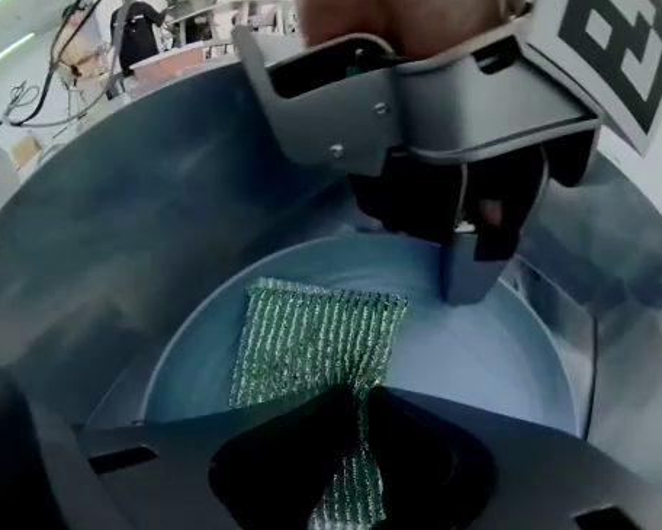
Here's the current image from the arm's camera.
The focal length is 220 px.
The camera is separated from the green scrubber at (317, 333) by 10 cm.
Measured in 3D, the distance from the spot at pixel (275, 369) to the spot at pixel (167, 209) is 11 cm.
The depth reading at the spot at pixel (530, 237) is 16 cm.
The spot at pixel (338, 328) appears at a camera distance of 10 cm.
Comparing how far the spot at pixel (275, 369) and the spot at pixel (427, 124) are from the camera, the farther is the spot at pixel (275, 369).
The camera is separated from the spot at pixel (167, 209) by 12 cm.
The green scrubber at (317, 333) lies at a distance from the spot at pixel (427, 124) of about 10 cm.
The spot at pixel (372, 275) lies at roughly 14 cm from the camera.
